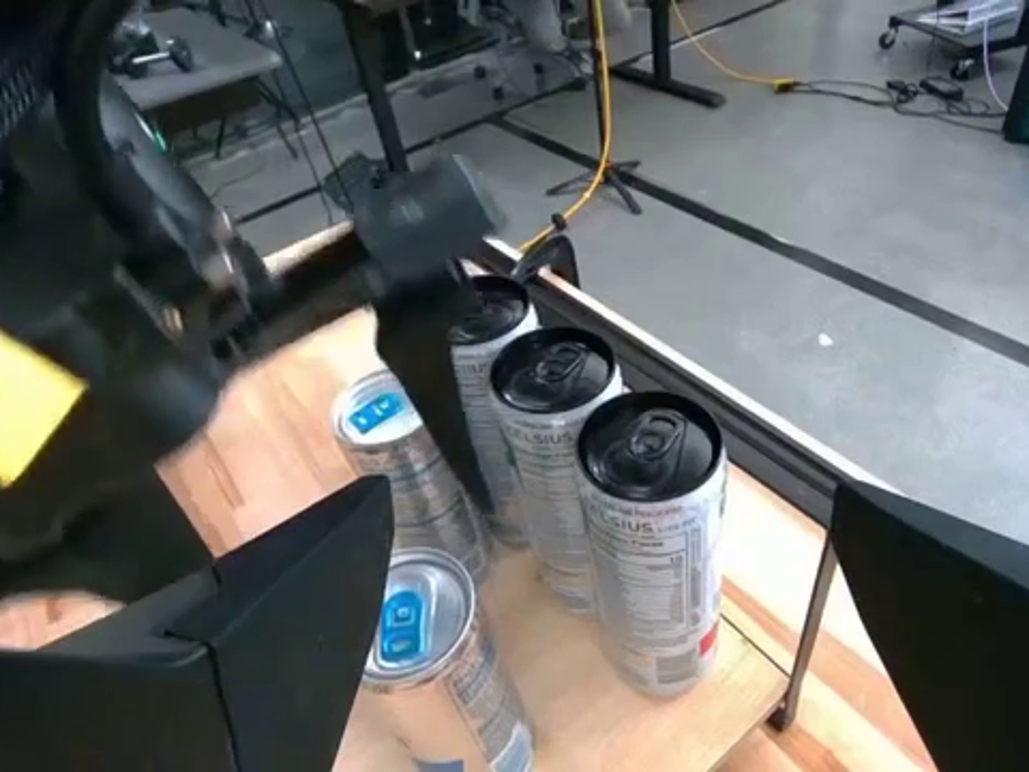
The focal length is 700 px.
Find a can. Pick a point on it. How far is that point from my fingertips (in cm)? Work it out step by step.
Where the fingertips would meet: pixel (631, 504), depth ≈ 10.9 cm
Can: pixel (438, 683), depth ≈ 23.7 cm
Ahead = object depth - fingertip depth = 23.7 - 10.9 = 12.8 cm
Right of the fingertips ≈ -5.4 cm
Down from the fingertips ≈ 8.4 cm
Distance = √(ahead² + right² + down²) = √(12.8² + (-5.4)² + 8.4²) = 16.2 cm
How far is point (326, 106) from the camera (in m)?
3.366
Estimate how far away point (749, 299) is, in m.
2.025
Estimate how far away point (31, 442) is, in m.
0.122
